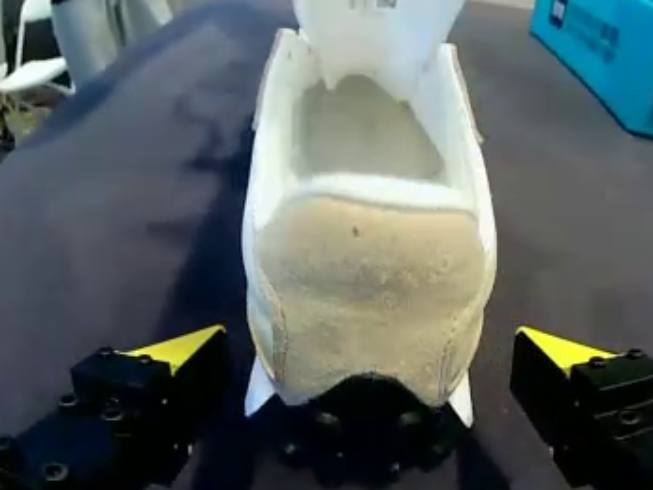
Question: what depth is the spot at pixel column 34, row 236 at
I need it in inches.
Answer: 9.0

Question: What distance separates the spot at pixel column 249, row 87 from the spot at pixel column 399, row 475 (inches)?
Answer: 14.0

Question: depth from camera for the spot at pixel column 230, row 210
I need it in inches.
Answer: 9.7

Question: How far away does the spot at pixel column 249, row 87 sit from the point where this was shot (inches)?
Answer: 14.6

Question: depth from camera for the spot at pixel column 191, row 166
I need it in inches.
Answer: 11.0

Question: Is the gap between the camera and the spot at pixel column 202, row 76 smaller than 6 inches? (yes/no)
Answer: No.

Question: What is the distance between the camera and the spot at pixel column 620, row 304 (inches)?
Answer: 7.3

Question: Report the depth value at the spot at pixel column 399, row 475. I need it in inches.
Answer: 5.5

